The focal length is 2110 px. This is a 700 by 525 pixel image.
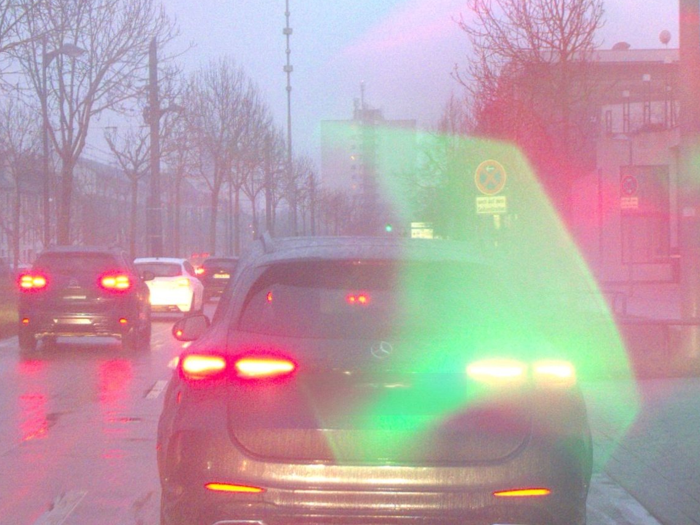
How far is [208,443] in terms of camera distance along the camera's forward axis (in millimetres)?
8245

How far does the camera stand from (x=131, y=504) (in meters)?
8.26

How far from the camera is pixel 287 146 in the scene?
27.2 feet

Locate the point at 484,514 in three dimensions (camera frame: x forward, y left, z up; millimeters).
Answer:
(8184, -521, -973)

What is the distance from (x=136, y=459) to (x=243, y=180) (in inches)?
45.2

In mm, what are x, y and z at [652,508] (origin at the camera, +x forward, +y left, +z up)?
(8138, -1175, -950)

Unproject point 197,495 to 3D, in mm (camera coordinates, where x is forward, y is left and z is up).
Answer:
(8169, 587, -897)

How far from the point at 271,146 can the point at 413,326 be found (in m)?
0.89

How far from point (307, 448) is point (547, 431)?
94 centimetres

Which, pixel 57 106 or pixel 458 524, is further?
pixel 57 106

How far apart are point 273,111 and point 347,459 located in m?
1.38

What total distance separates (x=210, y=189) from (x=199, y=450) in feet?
3.31

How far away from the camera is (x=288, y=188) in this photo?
8212 mm

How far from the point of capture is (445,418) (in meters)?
8.21

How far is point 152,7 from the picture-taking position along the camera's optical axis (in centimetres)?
5459

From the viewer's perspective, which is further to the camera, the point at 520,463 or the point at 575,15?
the point at 575,15

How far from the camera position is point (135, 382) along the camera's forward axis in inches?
321

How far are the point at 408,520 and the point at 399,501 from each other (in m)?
0.08

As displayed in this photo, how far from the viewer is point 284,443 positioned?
8203 mm

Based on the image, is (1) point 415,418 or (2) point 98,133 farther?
(2) point 98,133

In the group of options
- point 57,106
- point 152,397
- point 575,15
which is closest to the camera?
point 152,397

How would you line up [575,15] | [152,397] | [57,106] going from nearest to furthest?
[152,397] < [575,15] < [57,106]

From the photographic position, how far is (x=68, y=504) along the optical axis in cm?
819
